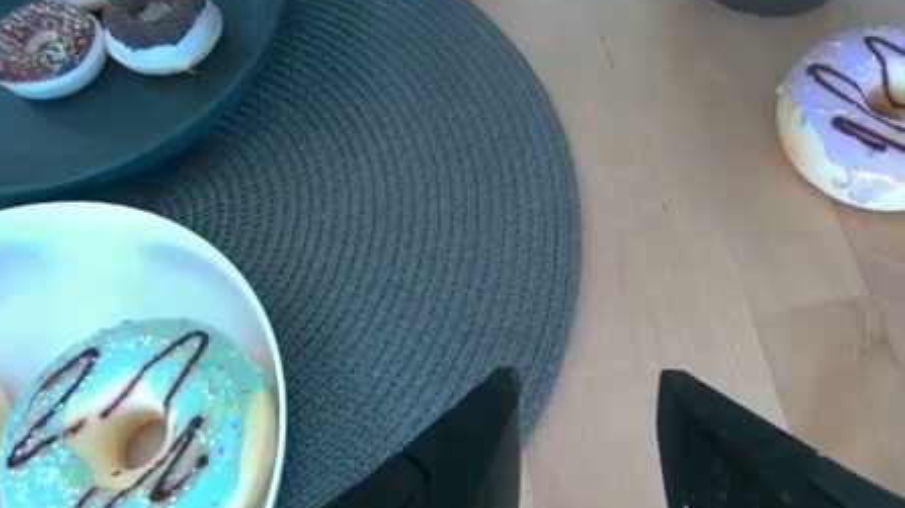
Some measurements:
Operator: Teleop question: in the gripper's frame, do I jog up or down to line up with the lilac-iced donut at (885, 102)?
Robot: Up.
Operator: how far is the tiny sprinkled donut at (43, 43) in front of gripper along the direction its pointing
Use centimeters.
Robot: 21.6 cm.
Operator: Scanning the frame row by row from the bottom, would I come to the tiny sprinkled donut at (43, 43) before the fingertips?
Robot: No.
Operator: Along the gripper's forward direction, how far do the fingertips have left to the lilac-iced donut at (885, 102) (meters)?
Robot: 0.176 m.
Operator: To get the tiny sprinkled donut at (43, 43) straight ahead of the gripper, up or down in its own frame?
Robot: Up.
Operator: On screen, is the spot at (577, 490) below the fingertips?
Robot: Yes.
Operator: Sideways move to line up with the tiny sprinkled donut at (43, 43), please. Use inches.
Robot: 9.0 in left.
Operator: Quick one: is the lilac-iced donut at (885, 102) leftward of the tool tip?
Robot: No.
